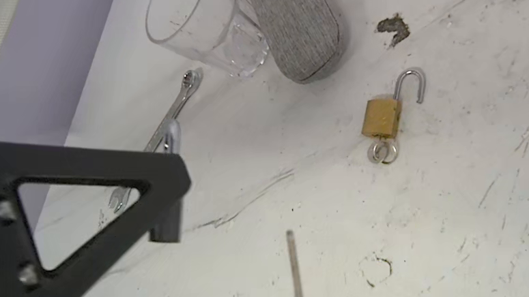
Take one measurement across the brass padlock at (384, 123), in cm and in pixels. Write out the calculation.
Physical size ≈ 6.8 cm
Edge pixels: (369, 159), (410, 68)
Size in pixels = √((410 − 369)² + (159 − 68)²) = 100 px
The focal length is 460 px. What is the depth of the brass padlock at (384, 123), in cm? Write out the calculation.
Distance from the camera = focal length × physical size / size in pixels = 460 × 6.8 / 100 = 31.3 cm
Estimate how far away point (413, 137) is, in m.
0.313
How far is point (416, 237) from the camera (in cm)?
29.0
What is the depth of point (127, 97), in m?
0.588
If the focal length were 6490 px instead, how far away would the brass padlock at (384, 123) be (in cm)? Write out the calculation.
Distance from the camera = focal length × physical size / size in pixels = 6490 × 6.8 / 100 = 441.3 cm
